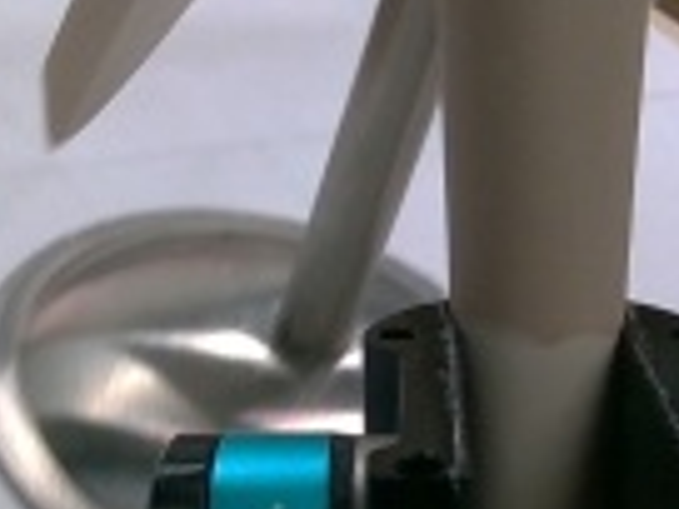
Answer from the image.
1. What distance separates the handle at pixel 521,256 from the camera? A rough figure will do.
about 8 centimetres
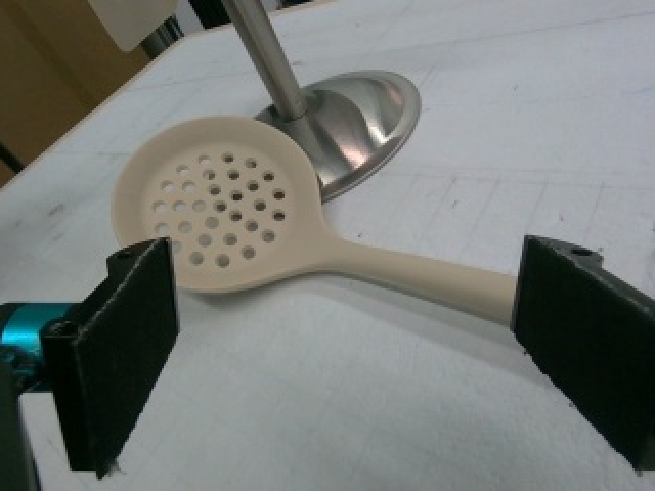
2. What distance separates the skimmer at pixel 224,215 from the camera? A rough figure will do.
about 22 centimetres
